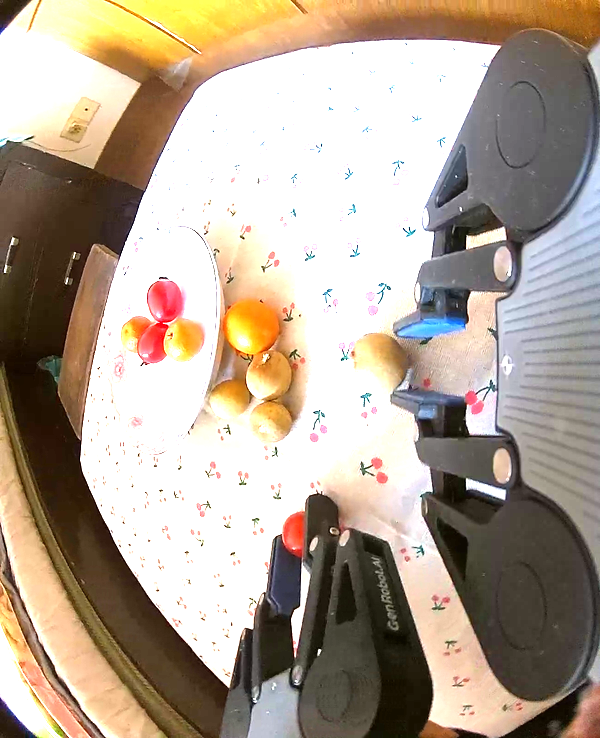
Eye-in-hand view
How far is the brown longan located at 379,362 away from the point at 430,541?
100mm

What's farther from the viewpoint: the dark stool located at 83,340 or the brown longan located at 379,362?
the dark stool

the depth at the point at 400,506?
168mm

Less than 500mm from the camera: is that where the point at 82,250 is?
no

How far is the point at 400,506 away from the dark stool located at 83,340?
479mm

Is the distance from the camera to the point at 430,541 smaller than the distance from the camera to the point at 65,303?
yes

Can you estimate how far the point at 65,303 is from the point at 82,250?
156mm

